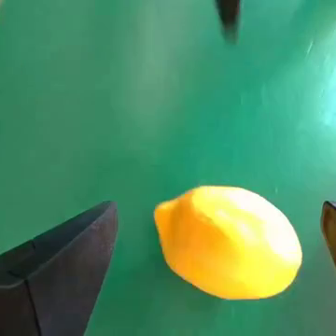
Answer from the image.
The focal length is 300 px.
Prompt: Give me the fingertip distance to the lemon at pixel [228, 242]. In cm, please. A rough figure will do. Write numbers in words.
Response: one centimetre

